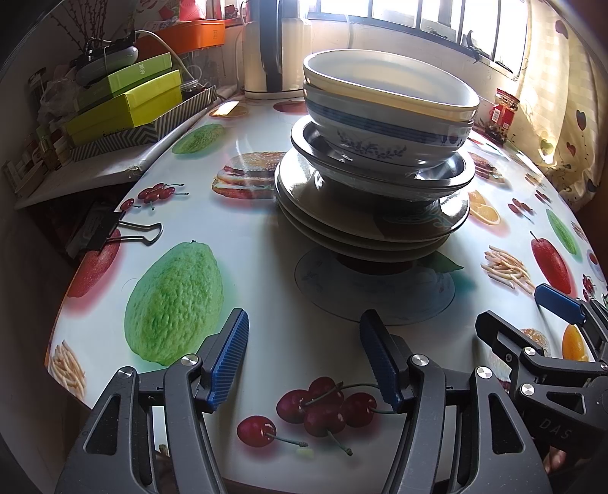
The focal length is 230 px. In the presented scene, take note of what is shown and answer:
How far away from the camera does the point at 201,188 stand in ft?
0.649

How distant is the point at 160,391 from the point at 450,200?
0.190 meters

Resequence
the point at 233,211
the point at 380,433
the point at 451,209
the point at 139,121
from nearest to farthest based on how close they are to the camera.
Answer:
1. the point at 380,433
2. the point at 451,209
3. the point at 233,211
4. the point at 139,121

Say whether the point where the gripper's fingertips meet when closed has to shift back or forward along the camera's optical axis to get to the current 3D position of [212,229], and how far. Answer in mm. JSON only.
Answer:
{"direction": "forward", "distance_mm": 36}

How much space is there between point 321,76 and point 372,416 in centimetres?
16.5

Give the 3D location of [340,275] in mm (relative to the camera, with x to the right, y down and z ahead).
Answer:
(24, 12, 143)

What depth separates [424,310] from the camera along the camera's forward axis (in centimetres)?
12.7

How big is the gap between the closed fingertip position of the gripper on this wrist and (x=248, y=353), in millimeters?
37

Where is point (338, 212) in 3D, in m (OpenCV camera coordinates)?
(0.021, -0.025, 0.135)

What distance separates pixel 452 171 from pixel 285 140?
19.2 cm

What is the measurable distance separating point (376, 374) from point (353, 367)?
0.021 m

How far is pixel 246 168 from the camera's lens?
0.705ft

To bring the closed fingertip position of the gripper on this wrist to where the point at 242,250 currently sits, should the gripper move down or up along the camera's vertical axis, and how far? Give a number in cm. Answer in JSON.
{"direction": "up", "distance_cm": 3.8}

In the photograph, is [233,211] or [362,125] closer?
[362,125]

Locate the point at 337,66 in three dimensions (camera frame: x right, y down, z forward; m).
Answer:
(0.025, -0.137, 0.127)

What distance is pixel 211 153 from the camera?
0.238 m

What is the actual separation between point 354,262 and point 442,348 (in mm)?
79

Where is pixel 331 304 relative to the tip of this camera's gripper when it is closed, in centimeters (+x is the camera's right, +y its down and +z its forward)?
(1.7, -0.7, 0.0)

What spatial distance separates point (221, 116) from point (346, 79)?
0.864ft

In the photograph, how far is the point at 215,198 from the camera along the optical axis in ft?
0.617

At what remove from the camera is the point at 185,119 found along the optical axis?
13.13 inches

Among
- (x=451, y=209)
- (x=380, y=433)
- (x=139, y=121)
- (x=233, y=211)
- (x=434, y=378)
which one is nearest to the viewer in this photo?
(x=434, y=378)

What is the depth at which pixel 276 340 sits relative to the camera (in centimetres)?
11.8

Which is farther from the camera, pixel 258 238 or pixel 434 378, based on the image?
pixel 258 238

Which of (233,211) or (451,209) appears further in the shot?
(233,211)

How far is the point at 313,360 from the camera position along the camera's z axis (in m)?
0.111

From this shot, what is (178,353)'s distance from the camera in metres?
0.110
